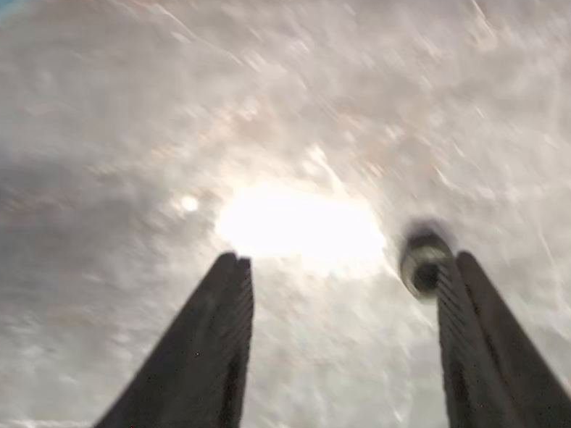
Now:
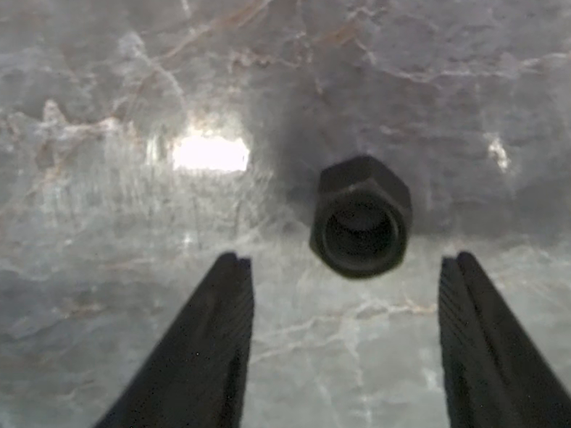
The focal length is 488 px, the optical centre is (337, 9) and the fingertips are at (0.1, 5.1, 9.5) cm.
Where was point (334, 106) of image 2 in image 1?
[419, 202]
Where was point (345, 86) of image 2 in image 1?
[425, 191]
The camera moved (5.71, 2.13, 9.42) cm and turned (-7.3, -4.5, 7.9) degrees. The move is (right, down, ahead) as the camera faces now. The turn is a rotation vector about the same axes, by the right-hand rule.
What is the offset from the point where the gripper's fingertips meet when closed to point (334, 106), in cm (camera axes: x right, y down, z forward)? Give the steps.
Same point in image 1: (419, 202)
Lens distortion: small
Corrected for the turn = (419, 202) rotated by (7.3, 4.5, -7.9) degrees = (476, 121)
Parallax in x = 476 - 334 = 142 px
Pixels from centre = 476 - 337 = 139 px
Depth = (focal length * move right - pixels from centre * move ahead) / parallax = (488 * 5.71 - 139 * 9.42) / 142 = (2786.48 - 1309.38) / 142 = 1477.1 / 142 = 10.4 cm
Right of the camera: about -0.1 cm
Down from the camera: about 1.9 cm
Offset = (right, down, depth) - fingertips = (-0.1, 1.9, 10.4) - (0.1, 5.1, 9.5) = (-0.2, -3.2, 0.9) cm
Between the fingers? no
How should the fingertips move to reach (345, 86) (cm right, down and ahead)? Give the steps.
Same point in image 1: (425, 191)
Lens distortion: small
Corrected for the turn = (425, 191) rotated by (7.3, 4.5, -7.9) degrees = (481, 110)
Parallax in x = 481 - 345 = 136 px
Pixels from centre = 481 - 337 = 144 px
Depth = (focal length * move right - pixels from centre * move ahead) / parallax = (488 * 5.71 - 144 * 9.42) / 136 = (2786.48 - 1356.48) / 136 = 1430 / 136 = 10.5 cm
Right of the camera: about 0.2 cm
Down from the camera: about 1.5 cm
Offset = (right, down, depth) - fingertips = (0.2, 1.5, 10.5) - (0.1, 5.1, 9.5) = (0.1, -3.6, 1.0) cm
Between the fingers? no
